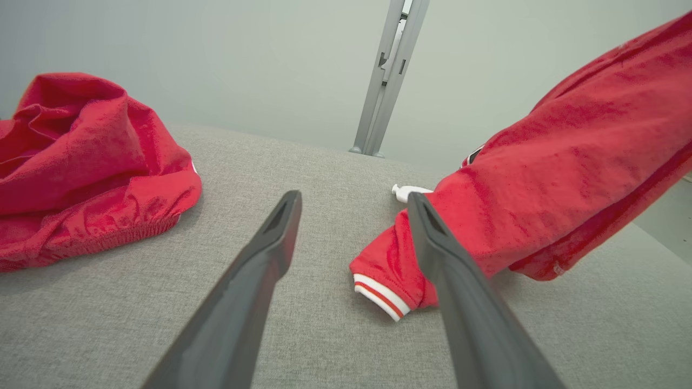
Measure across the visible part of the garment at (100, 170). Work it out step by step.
Real size ≈ 12.6 cm
Edge pixels: (100, 79), (100, 250)
Size in the image = 250 - 79 = 171 px
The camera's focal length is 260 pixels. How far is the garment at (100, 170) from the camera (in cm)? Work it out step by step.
Distance from the camera = focal length * real size / size in the image = 260 * 12.6 / 171 = 19.2 cm
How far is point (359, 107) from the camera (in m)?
0.724
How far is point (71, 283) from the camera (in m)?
0.175
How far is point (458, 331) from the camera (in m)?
0.061
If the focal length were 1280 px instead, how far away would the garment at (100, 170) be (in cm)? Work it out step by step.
Distance from the camera = focal length * real size / size in the image = 1280 * 12.6 / 171 = 94.3 cm
